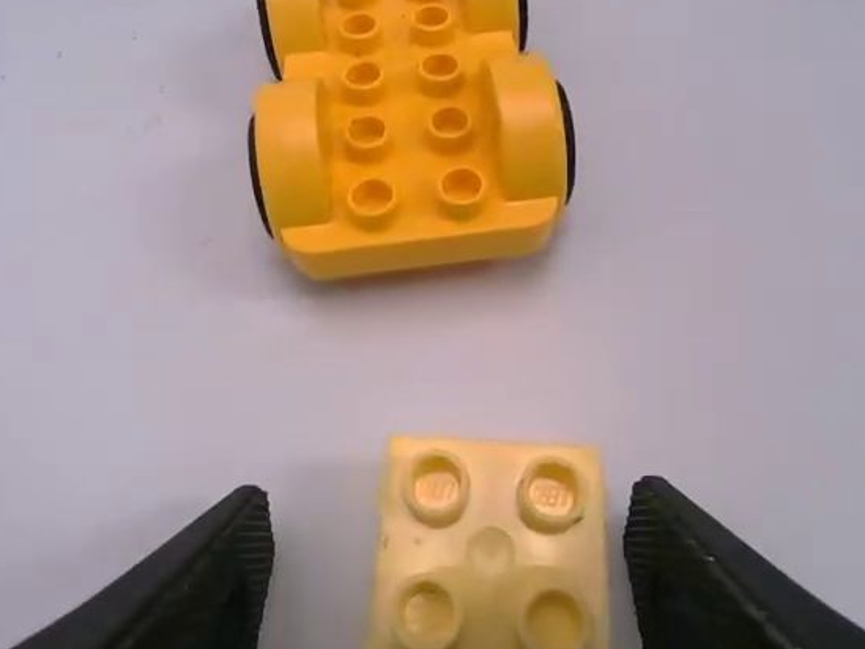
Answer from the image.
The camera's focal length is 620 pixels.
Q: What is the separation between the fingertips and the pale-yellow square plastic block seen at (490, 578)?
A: 15 millimetres.
